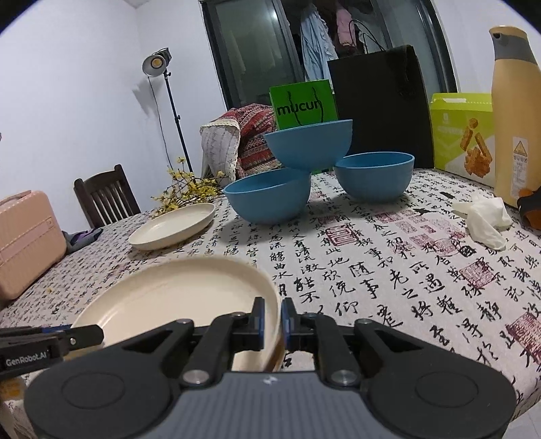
The distance from the camera to pixel [156, 48] is 141.9 centimeters.
The distance from the camera to pixel [370, 212] is 36.6 centimeters.
The distance from the camera to pixel [168, 148] is 173.6 centimeters.
